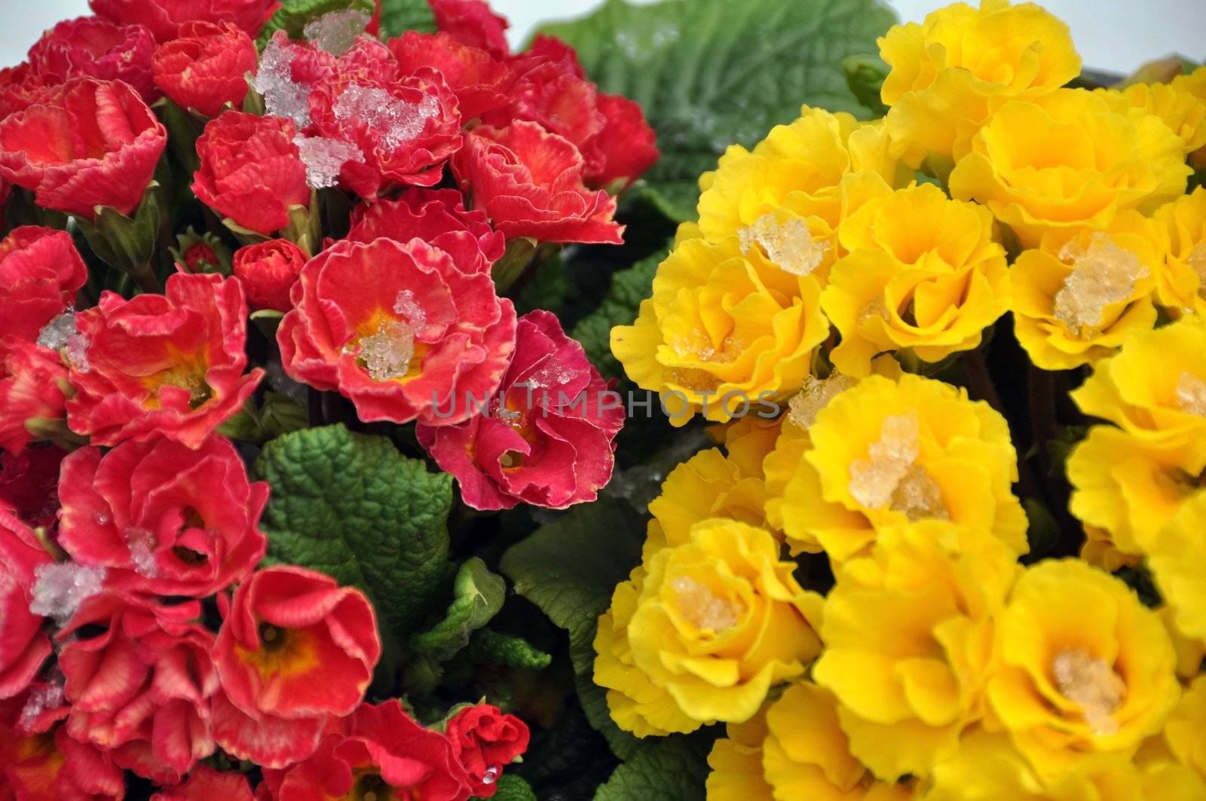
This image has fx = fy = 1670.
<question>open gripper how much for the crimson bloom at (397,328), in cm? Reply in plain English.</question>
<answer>roughly 3.4 cm</answer>
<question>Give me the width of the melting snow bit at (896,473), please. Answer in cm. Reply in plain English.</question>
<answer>1.0 cm, roughly.</answer>
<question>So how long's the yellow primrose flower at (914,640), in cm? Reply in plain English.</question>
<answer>Approximately 3.5 cm.</answer>
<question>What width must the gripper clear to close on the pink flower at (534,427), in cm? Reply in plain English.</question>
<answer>Just about 3.0 cm.</answer>
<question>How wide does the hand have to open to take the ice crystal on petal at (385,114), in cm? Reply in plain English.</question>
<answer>Close to 0.9 cm.</answer>
